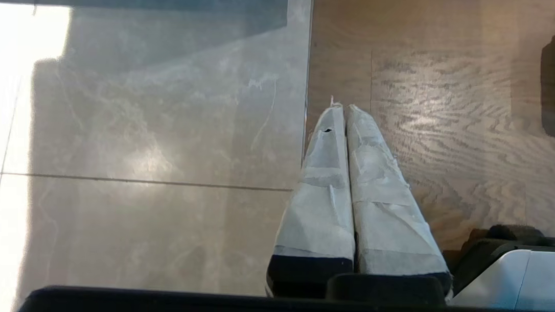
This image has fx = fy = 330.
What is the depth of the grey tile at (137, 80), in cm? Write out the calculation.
True span ≈ 59.2 cm
Endpoints: (32, 75), (305, 90)
Apparent span = √((305 - 32)² + (90 - 75)²) = 273 px
Distance = focal length · true span / apparent span = 330 · 59.2 / 273 = 71.6 cm
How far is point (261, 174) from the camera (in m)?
0.651
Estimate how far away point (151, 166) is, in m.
0.655
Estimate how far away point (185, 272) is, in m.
0.625
